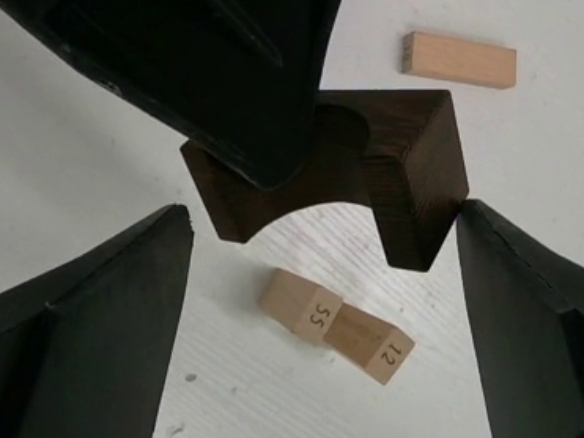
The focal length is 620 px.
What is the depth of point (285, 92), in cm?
13.3
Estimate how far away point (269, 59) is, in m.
0.13
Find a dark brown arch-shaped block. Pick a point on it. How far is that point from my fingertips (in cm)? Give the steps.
Where the fingertips would meet: at (322, 216), depth ≈ 14.9 cm
Dark brown arch-shaped block: at (384, 147), depth ≈ 12.7 cm
Forward = object depth − fingertip depth = 12.7 − 14.9 = -2.2 cm
Right of the fingertips ≈ 1.3 cm
Down from the fingertips ≈ -1.7 cm
Distance = √(forward² + right² + down²) = √((-2.2)² + 1.3² + (-1.7)²) = 3.1 cm
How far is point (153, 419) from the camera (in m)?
0.12
